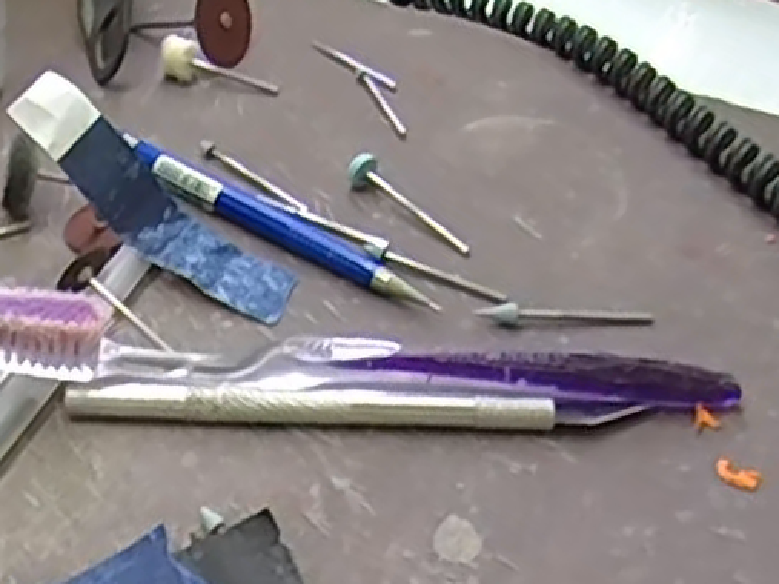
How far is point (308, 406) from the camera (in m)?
0.255
